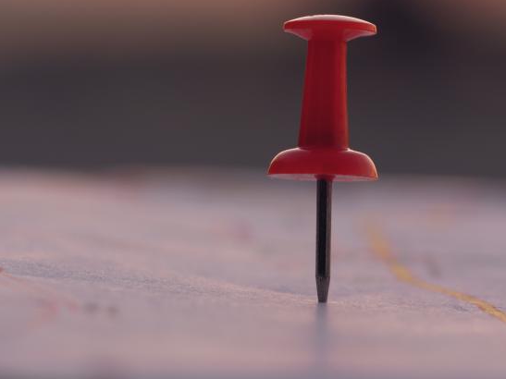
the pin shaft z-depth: 119mm
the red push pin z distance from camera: 120mm
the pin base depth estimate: 117mm
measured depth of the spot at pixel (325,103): 120mm
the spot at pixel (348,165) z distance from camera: 117mm
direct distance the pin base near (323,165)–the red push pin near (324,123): 4mm
